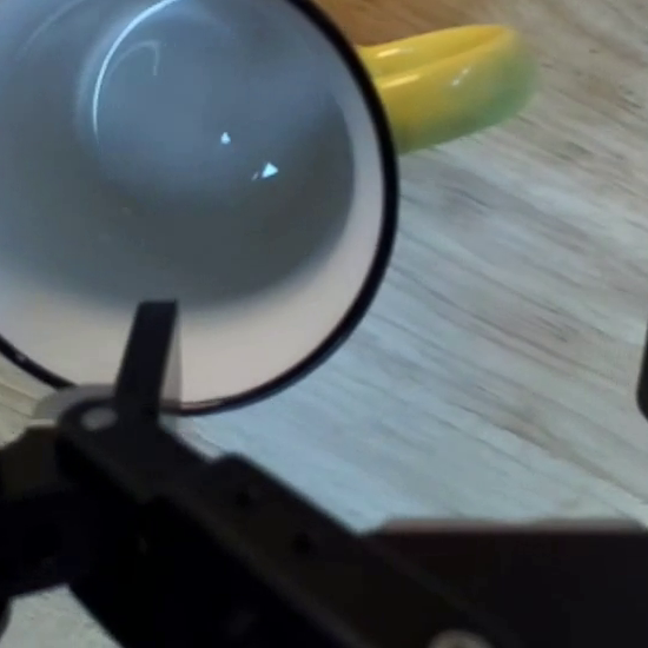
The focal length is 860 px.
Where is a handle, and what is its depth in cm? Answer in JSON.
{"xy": [451, 74], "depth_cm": 20.9}
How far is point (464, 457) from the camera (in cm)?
27.2
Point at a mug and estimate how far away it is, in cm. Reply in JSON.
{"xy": [163, 130], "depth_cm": 24.1}
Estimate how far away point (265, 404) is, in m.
0.28
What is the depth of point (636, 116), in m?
0.23
